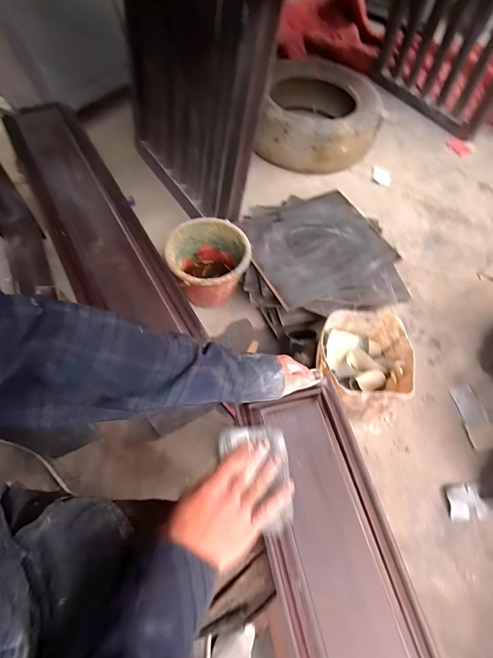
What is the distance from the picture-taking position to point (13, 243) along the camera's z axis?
927mm

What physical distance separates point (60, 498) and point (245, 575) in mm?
271

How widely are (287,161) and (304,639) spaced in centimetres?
131.2

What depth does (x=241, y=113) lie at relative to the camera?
0.77 meters

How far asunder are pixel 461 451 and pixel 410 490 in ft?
0.56

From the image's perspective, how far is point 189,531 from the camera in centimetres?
33.5

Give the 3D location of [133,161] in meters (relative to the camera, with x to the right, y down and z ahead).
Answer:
(-0.416, -0.613, 1.211)

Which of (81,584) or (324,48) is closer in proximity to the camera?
(81,584)

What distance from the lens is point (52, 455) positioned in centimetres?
74.2

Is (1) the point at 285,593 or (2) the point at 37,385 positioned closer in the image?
(2) the point at 37,385

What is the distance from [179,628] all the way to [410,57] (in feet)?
7.06

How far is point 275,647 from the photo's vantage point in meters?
0.62

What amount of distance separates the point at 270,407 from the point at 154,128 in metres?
1.00

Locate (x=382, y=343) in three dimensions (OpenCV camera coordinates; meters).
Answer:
(0.354, 0.037, 0.858)

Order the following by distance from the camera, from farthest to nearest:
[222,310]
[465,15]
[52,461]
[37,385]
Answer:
1. [465,15]
2. [222,310]
3. [52,461]
4. [37,385]

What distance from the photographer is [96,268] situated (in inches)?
21.91

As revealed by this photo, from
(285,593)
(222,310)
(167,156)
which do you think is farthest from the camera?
(167,156)

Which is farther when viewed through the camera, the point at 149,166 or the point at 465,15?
the point at 465,15

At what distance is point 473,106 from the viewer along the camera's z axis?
145.5 centimetres

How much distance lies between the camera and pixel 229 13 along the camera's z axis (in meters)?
0.52

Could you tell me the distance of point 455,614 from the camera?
26.11 inches

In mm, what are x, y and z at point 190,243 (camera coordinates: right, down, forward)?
(-160, -244, 942)

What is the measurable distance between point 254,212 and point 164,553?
0.88 meters
